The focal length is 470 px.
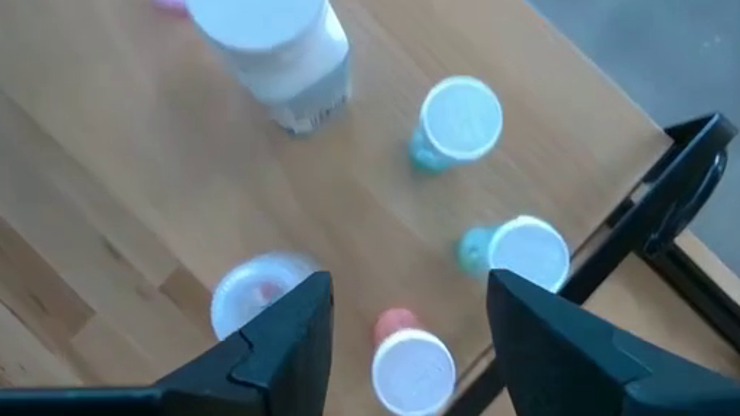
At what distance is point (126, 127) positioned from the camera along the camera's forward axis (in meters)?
0.208

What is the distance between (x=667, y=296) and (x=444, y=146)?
30.9cm

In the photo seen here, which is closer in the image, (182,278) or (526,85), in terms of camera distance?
(526,85)

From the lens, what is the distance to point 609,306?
361 mm

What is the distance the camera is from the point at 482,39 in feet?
0.701

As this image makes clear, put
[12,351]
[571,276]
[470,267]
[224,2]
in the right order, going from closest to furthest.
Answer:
[224,2]
[571,276]
[470,267]
[12,351]

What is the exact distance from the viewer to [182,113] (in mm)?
209

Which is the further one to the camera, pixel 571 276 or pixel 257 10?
pixel 571 276

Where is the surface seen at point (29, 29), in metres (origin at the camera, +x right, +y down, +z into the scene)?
(-0.152, -0.080, 0.208)

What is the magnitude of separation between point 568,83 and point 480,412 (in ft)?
0.488

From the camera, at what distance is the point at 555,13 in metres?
1.230

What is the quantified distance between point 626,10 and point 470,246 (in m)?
1.336

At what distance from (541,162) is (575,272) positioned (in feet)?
0.187

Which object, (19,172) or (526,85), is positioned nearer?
(526,85)

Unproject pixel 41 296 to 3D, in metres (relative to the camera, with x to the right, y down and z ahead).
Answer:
(-0.245, 0.066, 0.346)

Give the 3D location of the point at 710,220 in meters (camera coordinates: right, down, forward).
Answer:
(0.910, 0.033, 1.231)

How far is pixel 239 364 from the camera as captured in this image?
62mm

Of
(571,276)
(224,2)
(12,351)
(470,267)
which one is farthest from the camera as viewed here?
(12,351)

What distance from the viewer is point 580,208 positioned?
0.212m

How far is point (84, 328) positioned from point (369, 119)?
0.284 metres

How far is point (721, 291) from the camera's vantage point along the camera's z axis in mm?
344

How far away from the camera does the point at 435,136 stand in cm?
14.9

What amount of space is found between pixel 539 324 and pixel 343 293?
5.35 inches
